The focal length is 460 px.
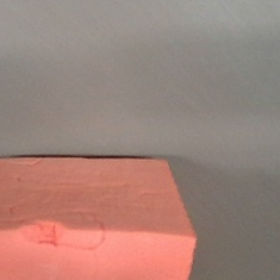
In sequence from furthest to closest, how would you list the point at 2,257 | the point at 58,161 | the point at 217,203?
the point at 217,203
the point at 58,161
the point at 2,257

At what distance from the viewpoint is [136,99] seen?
6.73 inches

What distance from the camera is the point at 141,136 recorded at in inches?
6.86

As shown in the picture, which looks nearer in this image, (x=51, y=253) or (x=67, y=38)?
(x=51, y=253)

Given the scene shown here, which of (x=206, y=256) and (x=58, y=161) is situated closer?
(x=58, y=161)

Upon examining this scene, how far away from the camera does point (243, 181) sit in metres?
0.182

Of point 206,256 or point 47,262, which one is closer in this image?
point 47,262

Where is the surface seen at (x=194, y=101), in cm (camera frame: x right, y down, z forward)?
(2.0, -1.4, 17.3)

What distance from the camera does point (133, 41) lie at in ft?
0.544

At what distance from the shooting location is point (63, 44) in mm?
164

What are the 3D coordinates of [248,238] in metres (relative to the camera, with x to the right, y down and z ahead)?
(0.043, 0.040, 0.188)

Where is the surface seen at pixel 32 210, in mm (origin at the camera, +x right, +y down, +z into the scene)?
(-29, 19, 121)

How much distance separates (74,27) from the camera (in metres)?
0.163

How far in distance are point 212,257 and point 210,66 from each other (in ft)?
0.251

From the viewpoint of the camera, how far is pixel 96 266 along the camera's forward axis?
0.115 m

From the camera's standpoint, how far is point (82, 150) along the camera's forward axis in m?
0.173

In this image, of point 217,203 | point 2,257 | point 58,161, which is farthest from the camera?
point 217,203

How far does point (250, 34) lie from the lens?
0.169 metres

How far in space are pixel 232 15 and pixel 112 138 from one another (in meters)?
0.062

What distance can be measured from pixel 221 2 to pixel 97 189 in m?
0.081

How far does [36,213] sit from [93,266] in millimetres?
20

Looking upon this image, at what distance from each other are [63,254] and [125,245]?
16mm

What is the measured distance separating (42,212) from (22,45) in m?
0.070
